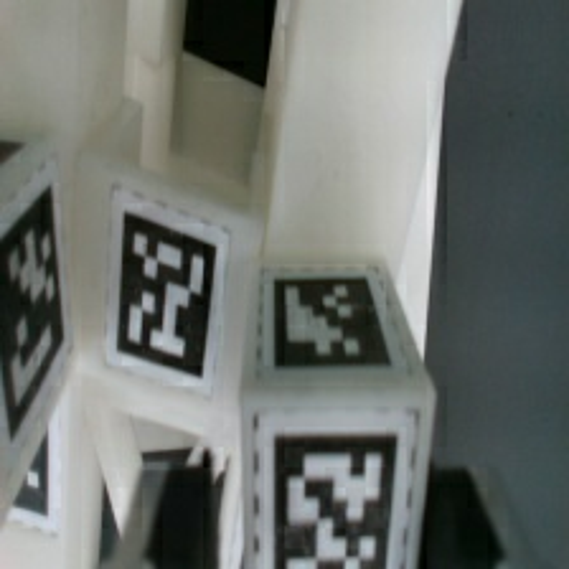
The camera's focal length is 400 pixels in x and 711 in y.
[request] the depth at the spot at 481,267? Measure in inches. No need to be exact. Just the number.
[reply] 8
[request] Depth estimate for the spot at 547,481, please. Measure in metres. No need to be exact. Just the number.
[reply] 0.23
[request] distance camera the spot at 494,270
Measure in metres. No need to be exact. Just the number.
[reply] 0.20
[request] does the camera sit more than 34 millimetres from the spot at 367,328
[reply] Yes
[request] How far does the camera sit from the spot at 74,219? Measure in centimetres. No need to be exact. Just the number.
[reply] 9
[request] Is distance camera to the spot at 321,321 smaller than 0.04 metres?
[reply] No
